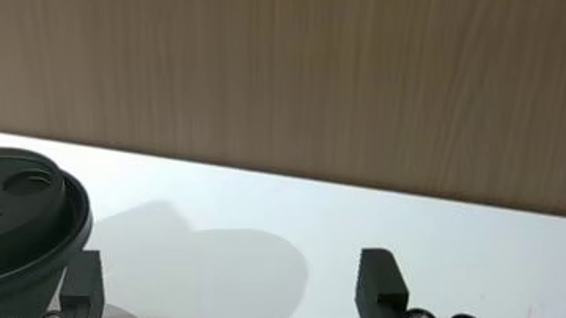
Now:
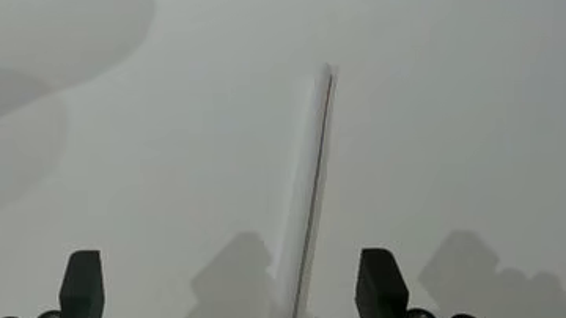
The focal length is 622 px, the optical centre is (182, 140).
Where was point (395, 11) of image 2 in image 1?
[544, 292]
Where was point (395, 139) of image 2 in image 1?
out of view
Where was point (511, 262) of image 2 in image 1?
out of view
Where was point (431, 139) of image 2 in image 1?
out of view
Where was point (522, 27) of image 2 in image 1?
out of view
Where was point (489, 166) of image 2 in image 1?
out of view
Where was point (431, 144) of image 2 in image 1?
out of view
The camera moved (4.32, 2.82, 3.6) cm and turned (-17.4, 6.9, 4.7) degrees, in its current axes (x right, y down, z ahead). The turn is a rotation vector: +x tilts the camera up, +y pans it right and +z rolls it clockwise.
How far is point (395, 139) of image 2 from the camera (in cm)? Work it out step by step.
Same point in image 1: out of view, so can't triangulate
Depth ≈ 26.6 cm
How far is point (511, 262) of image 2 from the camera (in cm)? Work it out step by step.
Same point in image 1: out of view, so can't triangulate
Depth ≈ 22.9 cm
